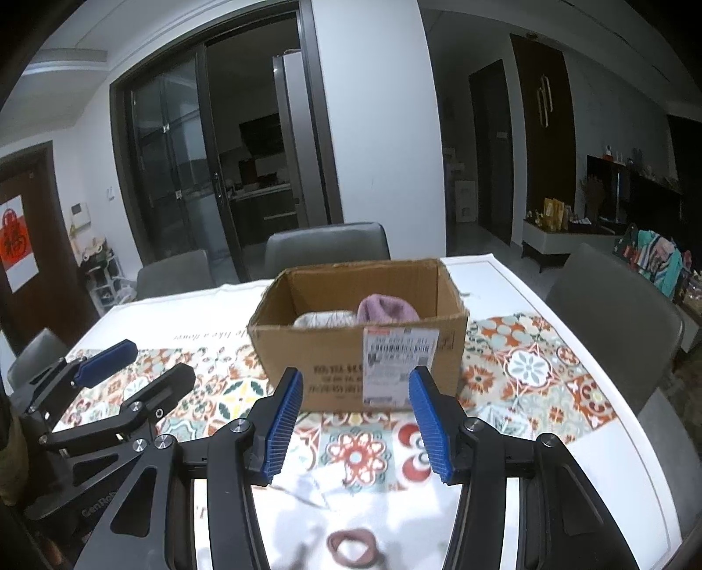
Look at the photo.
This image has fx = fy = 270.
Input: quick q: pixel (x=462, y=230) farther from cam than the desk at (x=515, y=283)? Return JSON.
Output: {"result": true}
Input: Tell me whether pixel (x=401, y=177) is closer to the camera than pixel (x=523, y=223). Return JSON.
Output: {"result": true}
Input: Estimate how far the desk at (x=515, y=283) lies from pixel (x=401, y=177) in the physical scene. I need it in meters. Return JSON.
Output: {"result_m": 1.01}
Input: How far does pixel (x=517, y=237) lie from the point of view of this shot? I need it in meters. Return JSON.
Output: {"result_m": 2.38}
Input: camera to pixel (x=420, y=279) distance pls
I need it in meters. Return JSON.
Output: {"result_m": 0.38}
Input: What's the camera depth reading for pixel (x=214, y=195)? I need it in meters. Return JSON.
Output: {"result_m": 1.48}
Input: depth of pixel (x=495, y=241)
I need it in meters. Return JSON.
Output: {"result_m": 2.74}
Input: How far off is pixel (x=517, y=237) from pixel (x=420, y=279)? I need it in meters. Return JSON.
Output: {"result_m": 2.63}
